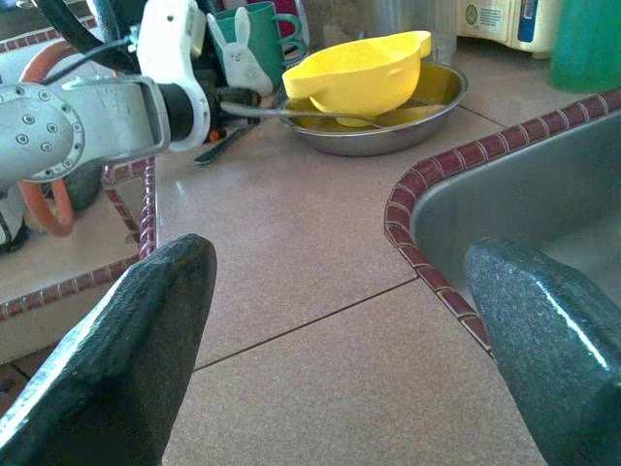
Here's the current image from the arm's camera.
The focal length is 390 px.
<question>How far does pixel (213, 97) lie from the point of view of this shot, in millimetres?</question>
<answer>324 millimetres</answer>
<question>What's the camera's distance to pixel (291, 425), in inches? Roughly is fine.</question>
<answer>6 inches</answer>
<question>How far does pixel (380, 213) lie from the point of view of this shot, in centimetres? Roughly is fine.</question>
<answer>26 centimetres</answer>
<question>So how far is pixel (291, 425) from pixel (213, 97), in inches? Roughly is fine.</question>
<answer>10 inches</answer>
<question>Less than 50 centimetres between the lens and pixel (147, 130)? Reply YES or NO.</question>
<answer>YES</answer>
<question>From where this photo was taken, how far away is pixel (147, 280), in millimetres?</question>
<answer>70 millimetres</answer>
